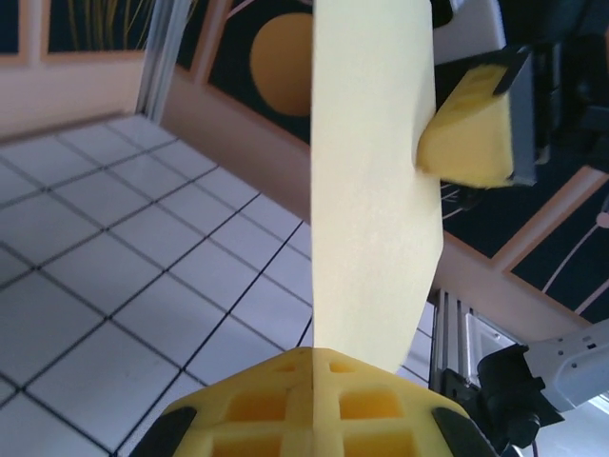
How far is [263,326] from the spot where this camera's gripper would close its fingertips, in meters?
0.419

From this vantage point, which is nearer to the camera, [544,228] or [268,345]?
[268,345]

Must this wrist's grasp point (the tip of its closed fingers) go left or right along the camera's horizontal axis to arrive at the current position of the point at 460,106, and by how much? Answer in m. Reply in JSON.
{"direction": "right", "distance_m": 0.063}

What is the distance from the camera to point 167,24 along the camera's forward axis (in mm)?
703

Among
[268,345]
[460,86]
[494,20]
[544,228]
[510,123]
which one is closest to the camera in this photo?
[510,123]

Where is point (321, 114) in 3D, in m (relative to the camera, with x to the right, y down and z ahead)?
(0.004, -0.028, 0.090)

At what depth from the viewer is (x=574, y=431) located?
24.04 inches

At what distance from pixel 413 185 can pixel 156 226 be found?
1.553 ft

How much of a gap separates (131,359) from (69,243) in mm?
176

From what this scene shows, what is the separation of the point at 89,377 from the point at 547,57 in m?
0.432

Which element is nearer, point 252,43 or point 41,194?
point 41,194

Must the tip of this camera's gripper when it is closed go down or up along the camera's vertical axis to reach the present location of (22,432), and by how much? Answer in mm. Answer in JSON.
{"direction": "down", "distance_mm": 131}

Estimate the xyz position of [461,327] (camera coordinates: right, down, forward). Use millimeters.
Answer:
(299, 183, 703)

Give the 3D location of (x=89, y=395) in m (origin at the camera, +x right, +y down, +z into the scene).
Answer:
(-0.198, 0.153, 0.347)

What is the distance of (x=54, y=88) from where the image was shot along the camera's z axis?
23.15 inches

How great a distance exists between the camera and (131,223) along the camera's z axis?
530 millimetres

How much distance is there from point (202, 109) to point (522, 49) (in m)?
0.714

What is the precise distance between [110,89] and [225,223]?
35.1 centimetres

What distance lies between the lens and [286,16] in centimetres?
66.5

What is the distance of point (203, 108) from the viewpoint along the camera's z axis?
784 mm

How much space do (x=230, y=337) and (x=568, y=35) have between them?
42.5 cm

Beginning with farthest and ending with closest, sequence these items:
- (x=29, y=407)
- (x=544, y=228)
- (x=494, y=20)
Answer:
(x=544, y=228)
(x=29, y=407)
(x=494, y=20)

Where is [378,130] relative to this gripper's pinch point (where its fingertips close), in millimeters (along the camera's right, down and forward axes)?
(22, -65, 24)

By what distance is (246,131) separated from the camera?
77.4 centimetres

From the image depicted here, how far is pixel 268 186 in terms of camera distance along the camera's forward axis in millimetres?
805

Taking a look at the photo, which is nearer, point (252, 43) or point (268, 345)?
point (268, 345)

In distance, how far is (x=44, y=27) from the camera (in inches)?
20.54
